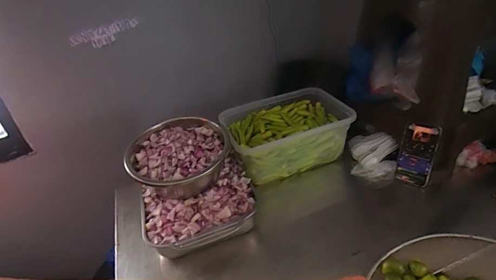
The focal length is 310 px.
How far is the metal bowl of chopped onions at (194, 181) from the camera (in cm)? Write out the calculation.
Edges: (123, 156), (227, 155)
Actual size parallel to the image plane: about 26.5 cm
Apparent size = sqrt((227 - 123)^2 + (156 - 155)^2) = 104 px
Distance from the camera = focal length * actual size / apparent size = 310 * 26.5 / 104 = 79.0 cm
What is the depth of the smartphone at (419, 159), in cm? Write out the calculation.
Edges: (425, 125), (409, 184)
Actual size parallel to the image plane: about 16.0 cm
Apparent size = sqrt((425 - 409)^2 + (184 - 125)^2) = 61 px
Distance from the camera = focal length * actual size / apparent size = 310 * 16.0 / 61 = 81.3 cm
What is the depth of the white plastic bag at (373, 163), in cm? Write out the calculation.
Edges: (377, 132), (377, 188)
Actual size parallel to the image plane: about 16.2 cm
Apparent size = 188 - 132 = 56 px
Distance from the camera = focal length * actual size / apparent size = 310 * 16.2 / 56 = 89.7 cm
